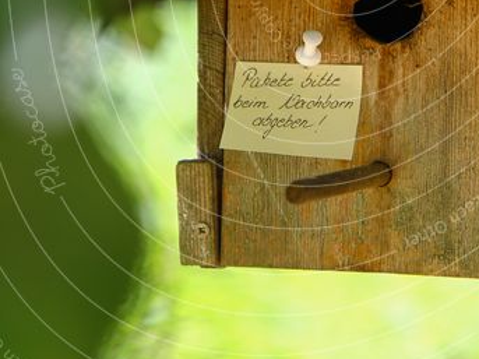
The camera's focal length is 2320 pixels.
true length of the paper note = 0.06 m.
the wooden perch bar breadth = 0.01 m.
the paper note depth = 0.98 m.
